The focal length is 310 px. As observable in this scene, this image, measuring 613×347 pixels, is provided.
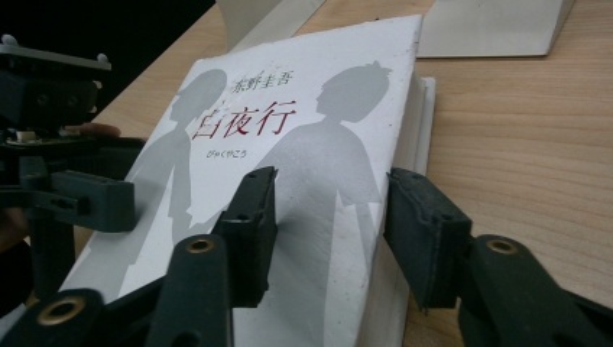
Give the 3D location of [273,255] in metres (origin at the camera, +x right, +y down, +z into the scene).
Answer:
(-0.009, 0.024, 0.093)

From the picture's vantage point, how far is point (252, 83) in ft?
0.548

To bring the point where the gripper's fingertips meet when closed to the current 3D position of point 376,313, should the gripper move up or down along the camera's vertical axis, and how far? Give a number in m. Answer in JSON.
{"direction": "down", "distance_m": 0.031}

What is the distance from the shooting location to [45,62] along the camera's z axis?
0.184 m

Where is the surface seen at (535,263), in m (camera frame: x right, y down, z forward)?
(0.043, 0.017, 0.058)

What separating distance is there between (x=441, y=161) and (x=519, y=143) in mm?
33

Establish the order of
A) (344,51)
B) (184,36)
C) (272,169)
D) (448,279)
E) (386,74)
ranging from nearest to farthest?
(448,279), (272,169), (386,74), (344,51), (184,36)

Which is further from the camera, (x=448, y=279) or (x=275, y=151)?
(x=275, y=151)

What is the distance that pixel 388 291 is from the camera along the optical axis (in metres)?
0.096

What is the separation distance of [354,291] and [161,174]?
12.1cm

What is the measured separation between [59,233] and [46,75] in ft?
0.319

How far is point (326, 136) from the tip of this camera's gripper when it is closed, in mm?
22

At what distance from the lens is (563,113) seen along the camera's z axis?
0.451ft

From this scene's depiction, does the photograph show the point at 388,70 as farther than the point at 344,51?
No

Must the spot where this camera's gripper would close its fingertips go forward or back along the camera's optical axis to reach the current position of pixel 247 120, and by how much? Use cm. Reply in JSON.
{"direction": "forward", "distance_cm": 3.5}

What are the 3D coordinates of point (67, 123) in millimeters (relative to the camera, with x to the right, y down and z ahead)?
(-159, -34, 208)

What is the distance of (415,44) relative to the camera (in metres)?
0.121

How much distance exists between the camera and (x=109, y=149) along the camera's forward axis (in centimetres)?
21.9

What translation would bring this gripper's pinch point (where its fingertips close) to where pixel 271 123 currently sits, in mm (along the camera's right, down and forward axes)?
(-24, -30, 23)

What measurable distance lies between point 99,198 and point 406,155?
13.0 cm

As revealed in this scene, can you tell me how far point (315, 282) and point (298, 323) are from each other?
0.035ft

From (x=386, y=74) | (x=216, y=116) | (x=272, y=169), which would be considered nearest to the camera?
(x=272, y=169)

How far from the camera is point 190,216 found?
123mm

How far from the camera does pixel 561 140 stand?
0.131 metres

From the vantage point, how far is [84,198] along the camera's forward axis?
13.5cm

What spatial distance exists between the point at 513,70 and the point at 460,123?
0.042m

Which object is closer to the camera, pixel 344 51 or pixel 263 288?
pixel 263 288
